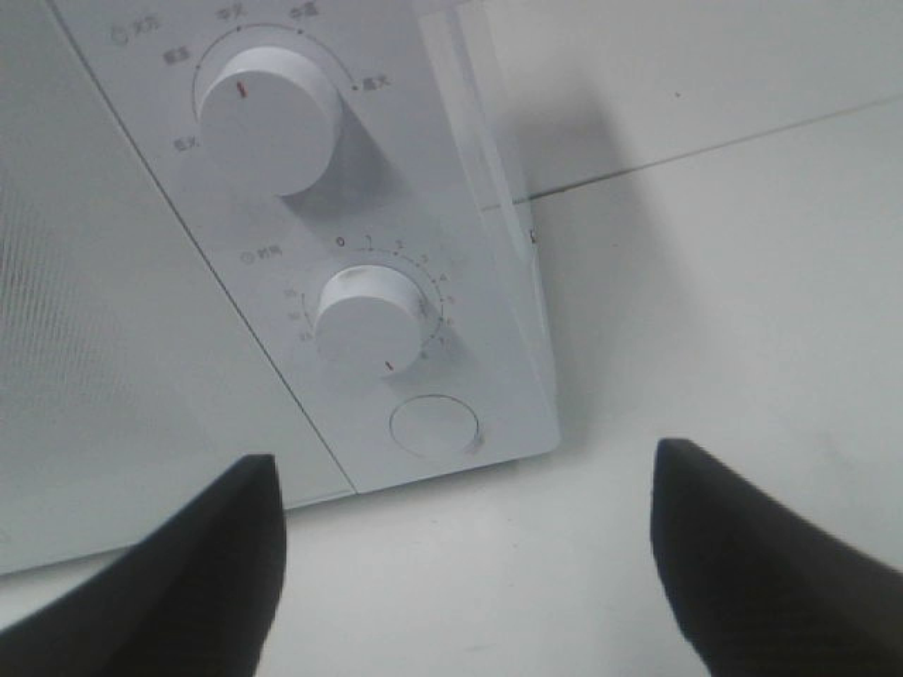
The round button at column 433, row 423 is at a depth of 277 millimeters.
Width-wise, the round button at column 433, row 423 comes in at 34 millimeters.
